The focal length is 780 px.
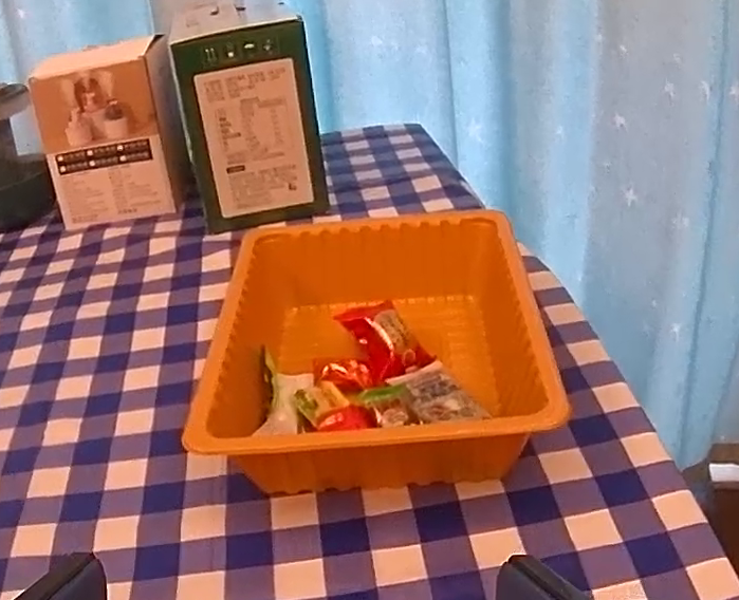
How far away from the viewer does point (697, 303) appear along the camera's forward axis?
3.731 feet

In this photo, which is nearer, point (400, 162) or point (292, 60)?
point (292, 60)

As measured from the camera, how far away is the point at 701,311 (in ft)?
3.816

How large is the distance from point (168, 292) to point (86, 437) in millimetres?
198

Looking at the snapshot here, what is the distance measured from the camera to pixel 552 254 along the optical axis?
1163mm

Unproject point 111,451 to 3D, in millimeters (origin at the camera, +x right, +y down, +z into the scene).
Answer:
(-179, 104, 526)

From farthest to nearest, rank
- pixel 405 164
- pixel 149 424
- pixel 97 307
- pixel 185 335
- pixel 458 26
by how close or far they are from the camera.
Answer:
pixel 458 26 → pixel 405 164 → pixel 97 307 → pixel 185 335 → pixel 149 424

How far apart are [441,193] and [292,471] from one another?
1.457 ft

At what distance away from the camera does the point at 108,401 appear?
575 millimetres

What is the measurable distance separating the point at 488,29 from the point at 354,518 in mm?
777

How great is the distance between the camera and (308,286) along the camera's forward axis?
65.6 centimetres

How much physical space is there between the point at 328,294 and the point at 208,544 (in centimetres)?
26.6

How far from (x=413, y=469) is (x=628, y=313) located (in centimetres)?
81.0

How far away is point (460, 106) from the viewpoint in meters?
1.085

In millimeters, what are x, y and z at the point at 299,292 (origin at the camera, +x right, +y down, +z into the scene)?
(-58, -7, 658)

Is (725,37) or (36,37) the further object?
(36,37)

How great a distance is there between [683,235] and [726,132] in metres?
0.162

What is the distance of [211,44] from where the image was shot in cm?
70.5

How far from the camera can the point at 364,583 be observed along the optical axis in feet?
1.356

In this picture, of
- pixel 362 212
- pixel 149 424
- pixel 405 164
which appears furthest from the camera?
pixel 405 164

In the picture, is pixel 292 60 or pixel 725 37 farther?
pixel 725 37

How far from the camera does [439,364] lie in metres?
0.545

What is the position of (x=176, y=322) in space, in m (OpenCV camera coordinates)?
(-0.164, 0.018, 0.662)
